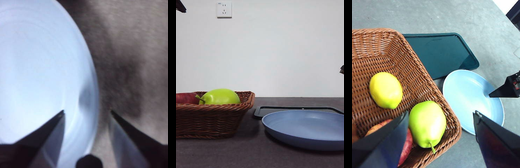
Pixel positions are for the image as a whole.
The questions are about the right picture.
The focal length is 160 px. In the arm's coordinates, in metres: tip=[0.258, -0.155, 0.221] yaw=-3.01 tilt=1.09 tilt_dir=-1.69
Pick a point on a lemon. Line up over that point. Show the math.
Lemon: at (385, 90)
Going straight down, the gripper lands at: (392, 166)
Offset right in the image ≈ -0.045 m
Offset up in the image ≈ 0.111 m
Image right, in the arm's axes = (cos(yaw), sin(yaw)) = (cos(-3.01), sin(-3.01)) = (-0.991, -0.131)
Image up, in the arm's axes = (-sin(yaw), cos(yaw)) = (0.131, -0.991)
Move = offset right × image right + offset up × image up = -0.045 × (-0.991, -0.131) + 0.111 × (0.131, -0.991) = (0.059, -0.104) m
New position = tip + move = (0.258, -0.155) + (0.059, -0.104) = (0.317, -0.259) m
Length of the move = √(0.059² + (-0.104)²) = 0.120 m
Lined up before the move (within 0.02 m)? 0.120 ≥ 0.02, so no
